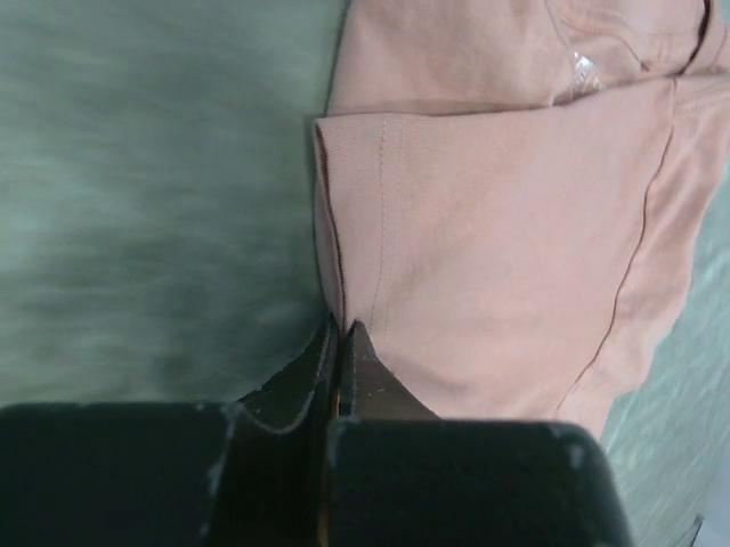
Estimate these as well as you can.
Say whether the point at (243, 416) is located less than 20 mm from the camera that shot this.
no
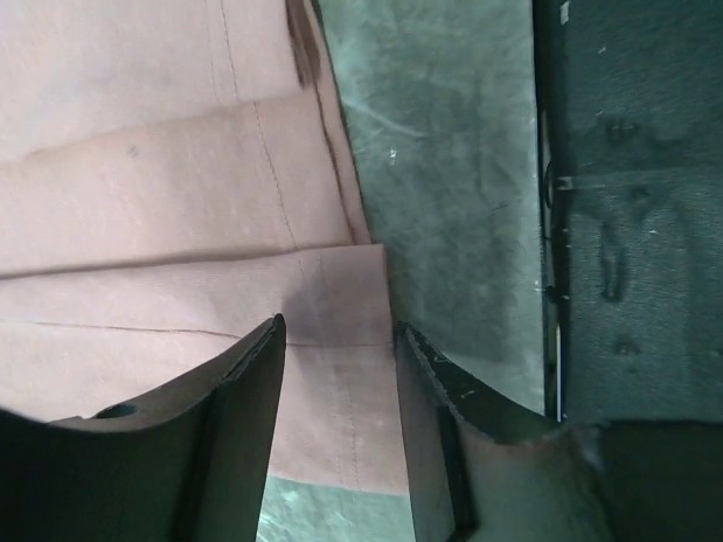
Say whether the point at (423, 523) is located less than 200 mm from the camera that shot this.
yes
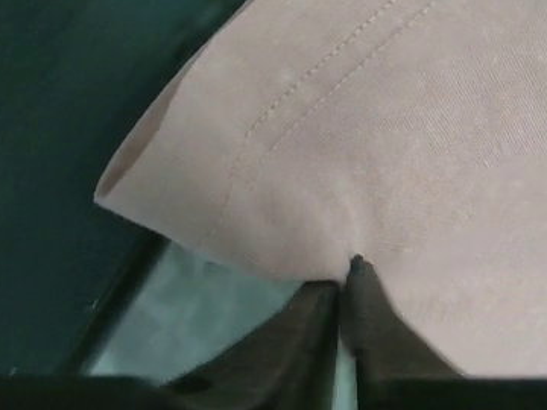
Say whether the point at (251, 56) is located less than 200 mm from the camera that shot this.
yes
